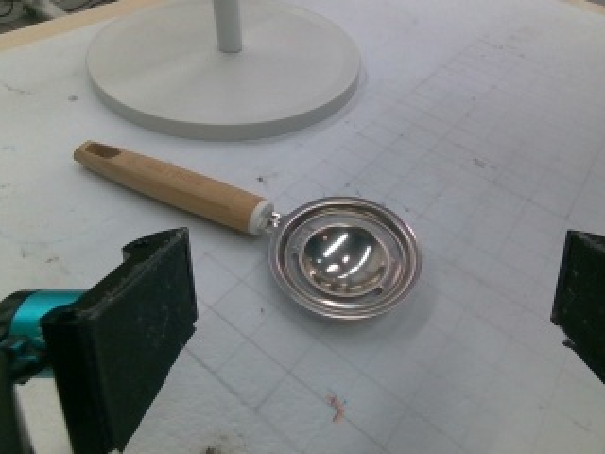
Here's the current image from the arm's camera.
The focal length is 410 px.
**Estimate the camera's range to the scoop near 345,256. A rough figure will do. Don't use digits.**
Two hundred millimetres

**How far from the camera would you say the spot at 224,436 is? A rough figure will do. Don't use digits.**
One hundred fifty-seven millimetres

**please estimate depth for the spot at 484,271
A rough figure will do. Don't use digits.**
Two hundred eleven millimetres

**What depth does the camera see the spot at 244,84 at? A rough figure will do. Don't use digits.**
Two hundred ninety-nine millimetres

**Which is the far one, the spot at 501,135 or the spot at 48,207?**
The spot at 501,135

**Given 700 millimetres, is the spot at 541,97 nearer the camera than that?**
Yes

